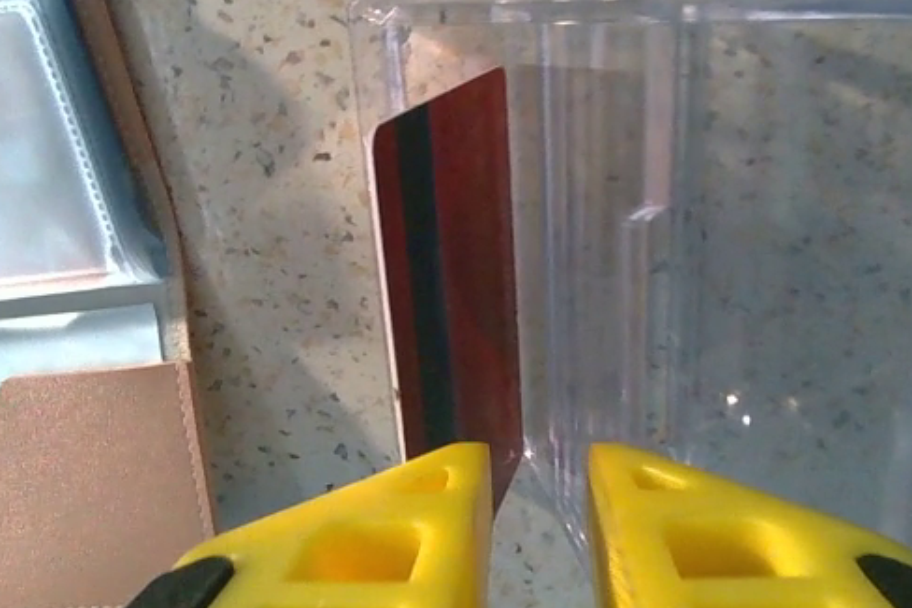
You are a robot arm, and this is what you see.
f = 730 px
How much should the hand move up or down, in its own frame, to line up with the red credit card seen at x=455, y=274 in cm? No need to be exact. Up 1 cm.
left or right of the gripper, the red credit card seen at x=455, y=274? Left.
